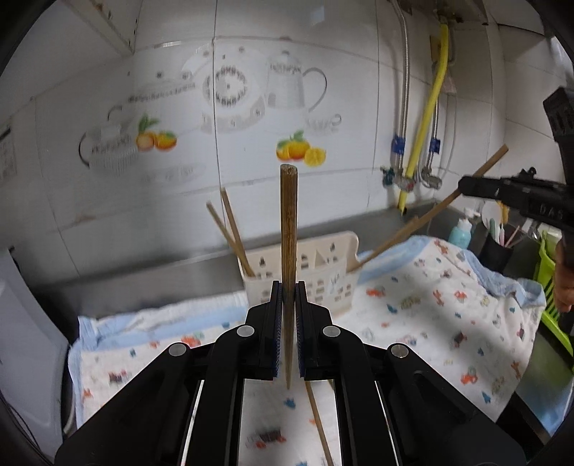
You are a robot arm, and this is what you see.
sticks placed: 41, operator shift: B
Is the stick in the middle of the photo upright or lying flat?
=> Upright
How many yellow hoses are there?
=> Just one
How far away does the yellow hose @ (427, 118) sit from the point where this was shot?
=> 388 millimetres.
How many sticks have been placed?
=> 41 sticks
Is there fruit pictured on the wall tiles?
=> Yes, fruit is pictured on the tiles.
